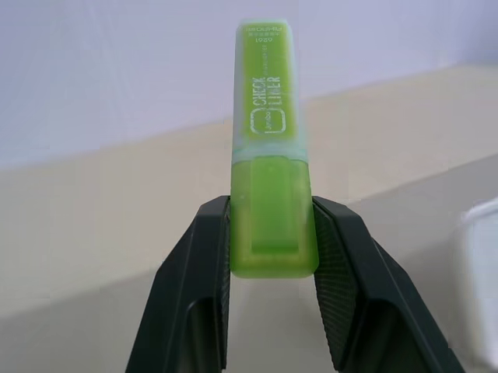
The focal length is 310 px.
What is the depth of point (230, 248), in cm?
8.6
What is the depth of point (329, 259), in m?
0.075
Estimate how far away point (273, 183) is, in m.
0.092
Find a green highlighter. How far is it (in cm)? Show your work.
Position in the image: (268, 155)
Edge pixels: (232, 150), (306, 149)
Size in the image = sqrt((306 - 232)**2 + (150 - 149)**2) = 74 px
Real size ~ 2.4 cm
Distance from the camera = focal length * real size / size in the image = 310 * 2.4 / 74 = 10.1 cm
